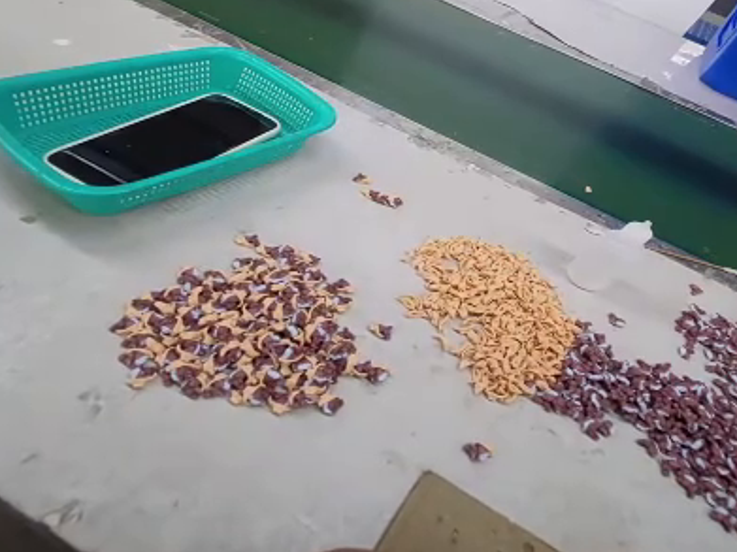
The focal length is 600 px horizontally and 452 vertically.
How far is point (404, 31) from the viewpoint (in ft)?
2.308

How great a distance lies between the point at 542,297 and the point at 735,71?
745 millimetres

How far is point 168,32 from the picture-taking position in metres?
0.560

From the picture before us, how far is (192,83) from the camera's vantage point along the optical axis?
18.87 inches

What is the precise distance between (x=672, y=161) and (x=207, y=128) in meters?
0.702

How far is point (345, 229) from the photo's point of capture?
0.461 metres

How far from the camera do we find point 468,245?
1.542ft

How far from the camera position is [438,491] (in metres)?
0.370

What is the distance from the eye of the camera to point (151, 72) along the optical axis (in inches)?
17.79

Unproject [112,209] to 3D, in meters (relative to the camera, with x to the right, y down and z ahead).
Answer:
(-0.164, -0.060, 0.412)

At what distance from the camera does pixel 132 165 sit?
87.1 cm

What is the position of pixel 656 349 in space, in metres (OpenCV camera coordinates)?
(0.212, 0.070, 0.462)

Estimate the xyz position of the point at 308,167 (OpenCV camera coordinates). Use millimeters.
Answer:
(-50, -115, 488)

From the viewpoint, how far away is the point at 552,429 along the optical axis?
40.7 cm
